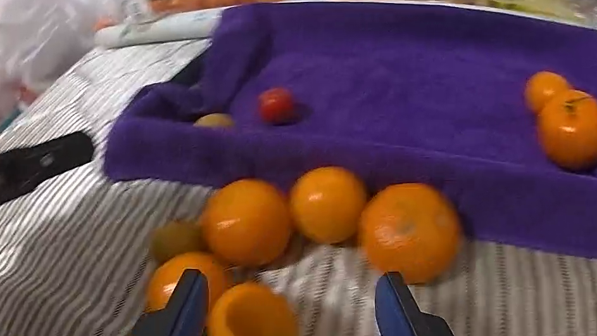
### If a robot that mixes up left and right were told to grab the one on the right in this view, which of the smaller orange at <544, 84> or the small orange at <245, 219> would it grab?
The small orange

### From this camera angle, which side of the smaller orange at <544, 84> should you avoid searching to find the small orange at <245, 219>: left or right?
Right

